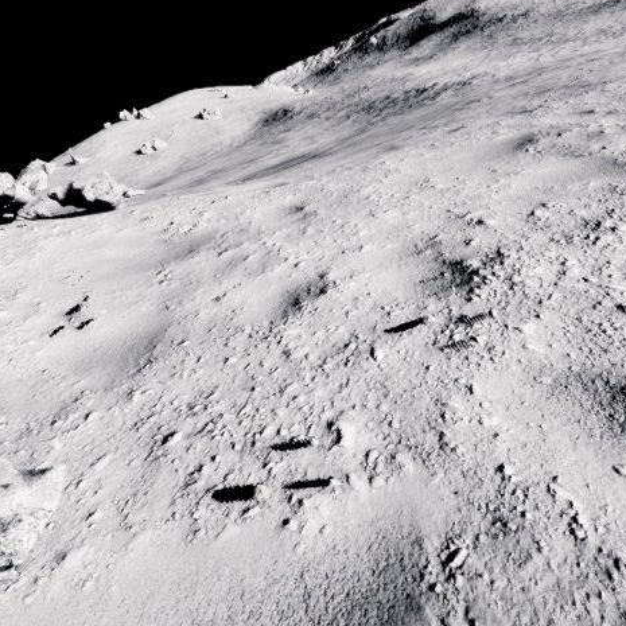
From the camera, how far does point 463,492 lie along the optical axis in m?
1.42

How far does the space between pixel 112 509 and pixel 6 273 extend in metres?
3.50

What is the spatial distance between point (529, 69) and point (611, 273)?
38495 mm

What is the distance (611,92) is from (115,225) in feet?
24.2

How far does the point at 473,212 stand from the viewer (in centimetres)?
365

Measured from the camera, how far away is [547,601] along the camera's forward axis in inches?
42.5

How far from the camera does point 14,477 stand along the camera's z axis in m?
1.74

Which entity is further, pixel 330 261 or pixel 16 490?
pixel 330 261

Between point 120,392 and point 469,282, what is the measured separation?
87.5 inches

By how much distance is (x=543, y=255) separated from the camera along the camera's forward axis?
2.70 meters

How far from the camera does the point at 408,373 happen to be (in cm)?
204

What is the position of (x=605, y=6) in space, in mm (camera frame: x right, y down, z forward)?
(48088, -50095, 74196)

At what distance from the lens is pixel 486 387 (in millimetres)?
1828

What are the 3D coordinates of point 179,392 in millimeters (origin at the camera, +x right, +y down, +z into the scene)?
(-752, 456, 2419)

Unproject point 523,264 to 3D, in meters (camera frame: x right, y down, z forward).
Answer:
(1.29, -0.29, 2.66)

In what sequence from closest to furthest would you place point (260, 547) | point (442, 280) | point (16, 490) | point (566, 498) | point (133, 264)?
point (566, 498) < point (260, 547) < point (16, 490) < point (442, 280) < point (133, 264)

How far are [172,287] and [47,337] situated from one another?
1.05m

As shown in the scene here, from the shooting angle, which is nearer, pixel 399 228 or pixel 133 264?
pixel 399 228

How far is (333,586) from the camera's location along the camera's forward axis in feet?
4.13

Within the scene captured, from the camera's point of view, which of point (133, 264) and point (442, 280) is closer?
point (442, 280)

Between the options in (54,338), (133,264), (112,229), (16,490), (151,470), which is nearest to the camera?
(16,490)

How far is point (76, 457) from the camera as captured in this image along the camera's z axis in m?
2.15

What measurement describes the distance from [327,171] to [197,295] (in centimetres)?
408
